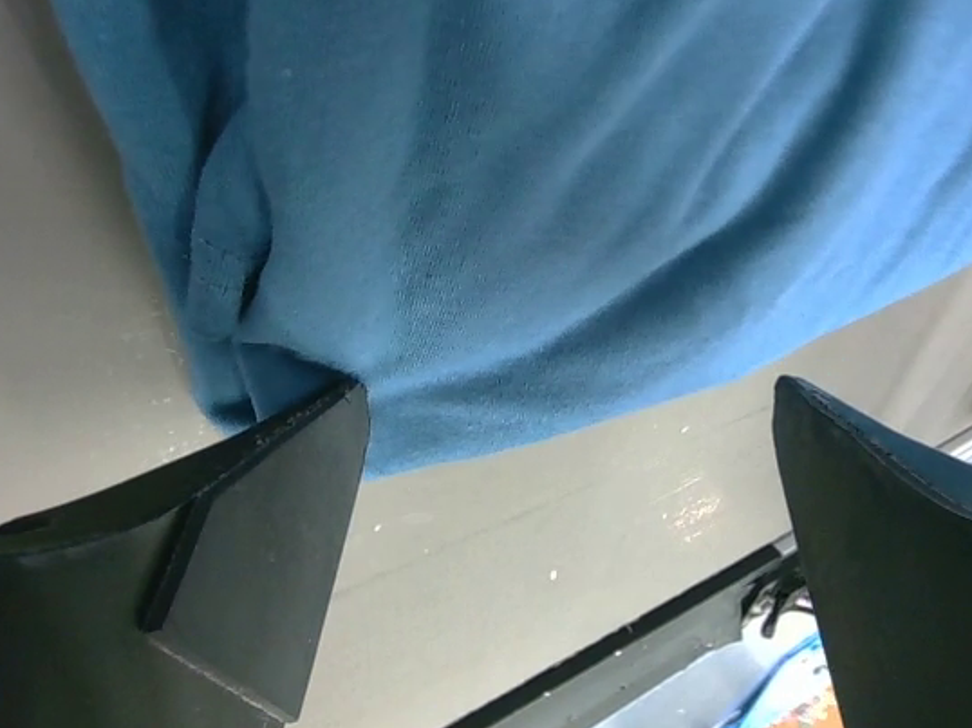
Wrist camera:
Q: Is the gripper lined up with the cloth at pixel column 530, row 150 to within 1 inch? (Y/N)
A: N
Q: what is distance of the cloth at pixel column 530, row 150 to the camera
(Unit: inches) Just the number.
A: 4.1
